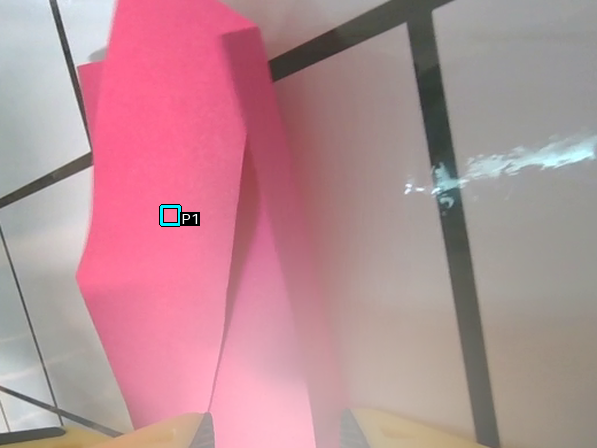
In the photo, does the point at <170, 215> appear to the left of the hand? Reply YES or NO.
YES.
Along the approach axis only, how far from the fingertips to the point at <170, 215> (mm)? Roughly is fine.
37 mm.
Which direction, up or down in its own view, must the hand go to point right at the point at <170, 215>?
Up.
